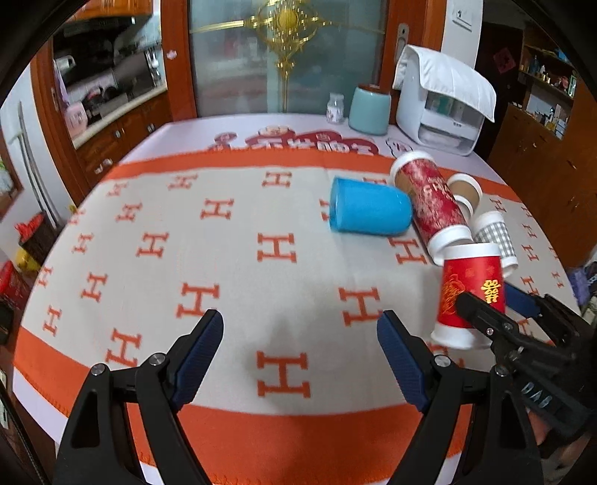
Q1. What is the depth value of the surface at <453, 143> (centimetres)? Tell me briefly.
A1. Somewhere near 53.1 cm.

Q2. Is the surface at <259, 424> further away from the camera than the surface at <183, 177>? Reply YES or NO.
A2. NO

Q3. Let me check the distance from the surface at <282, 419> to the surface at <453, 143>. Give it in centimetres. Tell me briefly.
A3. My estimate is 78.8 cm.

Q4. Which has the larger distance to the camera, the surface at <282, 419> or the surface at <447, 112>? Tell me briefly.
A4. The surface at <447, 112> is further.

